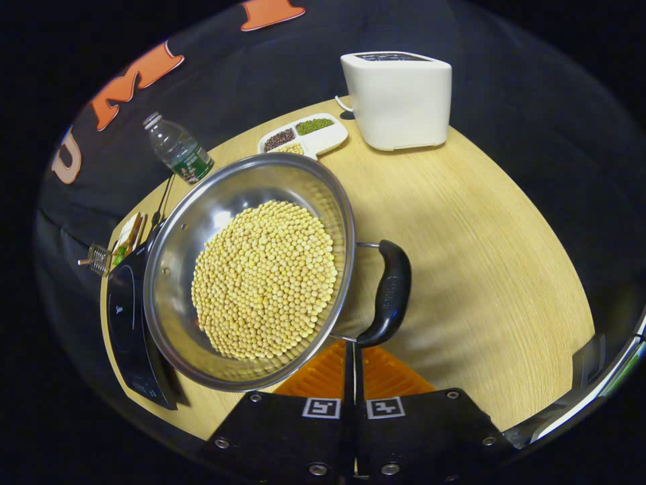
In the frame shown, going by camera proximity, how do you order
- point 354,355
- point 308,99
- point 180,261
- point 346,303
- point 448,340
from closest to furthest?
point 354,355
point 448,340
point 346,303
point 180,261
point 308,99

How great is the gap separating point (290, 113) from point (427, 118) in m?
0.41

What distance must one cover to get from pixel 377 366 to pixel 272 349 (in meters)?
0.11

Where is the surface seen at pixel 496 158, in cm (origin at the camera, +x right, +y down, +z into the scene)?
(55.4, -32.3, 48.8)

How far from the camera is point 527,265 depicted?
0.14 meters

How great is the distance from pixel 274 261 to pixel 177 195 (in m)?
0.40

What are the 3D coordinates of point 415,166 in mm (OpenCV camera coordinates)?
(116, -112, 244)

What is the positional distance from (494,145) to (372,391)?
0.77 metres

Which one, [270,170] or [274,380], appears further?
[270,170]

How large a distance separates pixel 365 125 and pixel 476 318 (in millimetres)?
285

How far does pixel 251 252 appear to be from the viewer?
0.781 feet

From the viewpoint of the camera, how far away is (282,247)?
0.23 metres

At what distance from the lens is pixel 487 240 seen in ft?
0.56

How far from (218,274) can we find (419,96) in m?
0.33

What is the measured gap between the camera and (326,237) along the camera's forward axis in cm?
21.4

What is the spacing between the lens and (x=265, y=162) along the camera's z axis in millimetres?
229

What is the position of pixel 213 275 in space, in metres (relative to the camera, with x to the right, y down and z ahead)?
(-0.137, 0.044, 0.242)

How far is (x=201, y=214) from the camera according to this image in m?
0.27

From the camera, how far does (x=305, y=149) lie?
0.32 metres

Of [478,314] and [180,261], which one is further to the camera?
[180,261]

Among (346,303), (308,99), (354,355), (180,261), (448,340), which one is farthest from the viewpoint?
(308,99)

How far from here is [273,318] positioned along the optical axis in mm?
192

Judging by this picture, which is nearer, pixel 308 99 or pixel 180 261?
pixel 180 261
